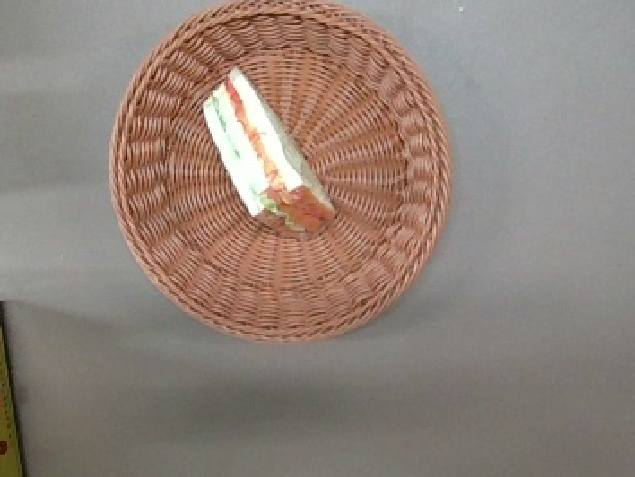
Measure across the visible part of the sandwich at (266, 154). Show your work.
Real size: about 5.7 cm
Opposite edges: (231, 177), (291, 139)
Size in the image = sqrt((291 - 231)^2 + (177 - 139)^2) = 71 px
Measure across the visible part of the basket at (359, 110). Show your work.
Real size: about 28.7 cm
Opposite edges: (112, 167), (449, 167)
Size in the image = 449 - 112 = 337 px
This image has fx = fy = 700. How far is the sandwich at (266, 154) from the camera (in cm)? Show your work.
Distance from the camera = focal length * real size / size in the image = 700 * 5.7 / 71 = 56.2 cm
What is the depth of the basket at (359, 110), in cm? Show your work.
Distance from the camera = focal length * real size / size in the image = 700 * 28.7 / 337 = 59.6 cm
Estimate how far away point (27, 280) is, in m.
0.68
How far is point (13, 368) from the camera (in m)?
0.70
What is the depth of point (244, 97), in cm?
57.1
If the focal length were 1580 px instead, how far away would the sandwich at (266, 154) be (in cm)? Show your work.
Distance from the camera = focal length * real size / size in the image = 1580 * 5.7 / 71 = 126.8 cm
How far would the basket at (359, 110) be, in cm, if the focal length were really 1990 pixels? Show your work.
Distance from the camera = focal length * real size / size in the image = 1990 * 28.7 / 337 = 169.5 cm
